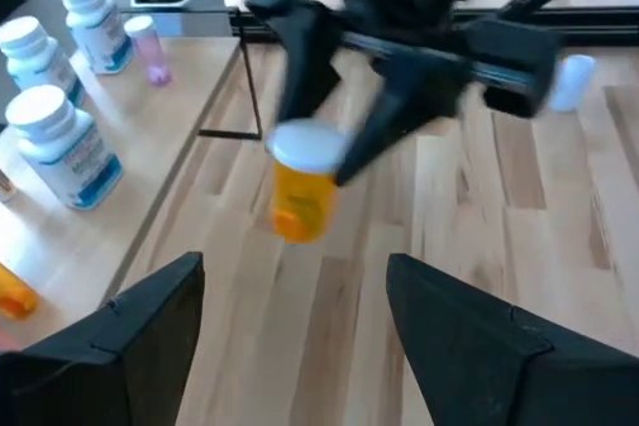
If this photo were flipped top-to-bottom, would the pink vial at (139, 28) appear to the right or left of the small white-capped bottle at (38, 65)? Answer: right
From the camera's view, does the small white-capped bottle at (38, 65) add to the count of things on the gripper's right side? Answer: no
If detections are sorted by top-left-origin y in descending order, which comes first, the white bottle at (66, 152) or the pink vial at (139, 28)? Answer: the white bottle
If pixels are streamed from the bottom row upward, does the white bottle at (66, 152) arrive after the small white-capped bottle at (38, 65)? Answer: no
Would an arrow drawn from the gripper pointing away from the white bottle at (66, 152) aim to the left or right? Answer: right
